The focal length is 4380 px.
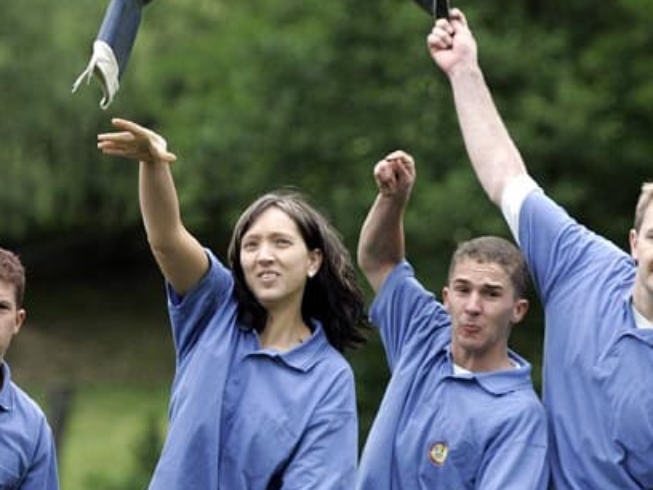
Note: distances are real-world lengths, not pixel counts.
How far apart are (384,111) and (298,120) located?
1114mm

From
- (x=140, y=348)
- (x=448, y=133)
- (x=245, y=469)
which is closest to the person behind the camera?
(x=245, y=469)

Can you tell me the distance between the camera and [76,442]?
172 feet

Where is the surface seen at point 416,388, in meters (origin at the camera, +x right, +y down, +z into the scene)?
(0.28, 0.45, 13.78)

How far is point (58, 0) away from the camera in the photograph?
48693 mm

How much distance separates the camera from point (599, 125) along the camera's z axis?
3674 cm

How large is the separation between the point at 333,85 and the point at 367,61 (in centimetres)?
48

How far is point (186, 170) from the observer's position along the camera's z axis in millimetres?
40084

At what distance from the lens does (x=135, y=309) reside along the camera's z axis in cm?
6861

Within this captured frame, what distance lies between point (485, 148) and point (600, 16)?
24.6 meters

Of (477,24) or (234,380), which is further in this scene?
(477,24)

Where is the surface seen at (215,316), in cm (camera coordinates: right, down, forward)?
(-34, 22, 1358)

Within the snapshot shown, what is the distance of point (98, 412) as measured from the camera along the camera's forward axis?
57.1m

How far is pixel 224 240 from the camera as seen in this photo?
5387cm

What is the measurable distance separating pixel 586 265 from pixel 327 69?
25.6 m

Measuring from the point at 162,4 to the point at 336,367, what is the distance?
39.0m

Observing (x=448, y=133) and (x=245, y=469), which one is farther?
(x=448, y=133)

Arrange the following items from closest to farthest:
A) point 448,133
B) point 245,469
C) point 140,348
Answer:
point 245,469
point 448,133
point 140,348

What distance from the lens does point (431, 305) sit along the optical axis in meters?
14.3

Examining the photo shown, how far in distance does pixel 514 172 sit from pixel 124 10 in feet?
4.48

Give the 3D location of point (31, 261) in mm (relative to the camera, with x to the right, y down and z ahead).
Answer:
(-4426, 252, 65655)

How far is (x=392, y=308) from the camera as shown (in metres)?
14.4

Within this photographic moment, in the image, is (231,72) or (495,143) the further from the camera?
(231,72)
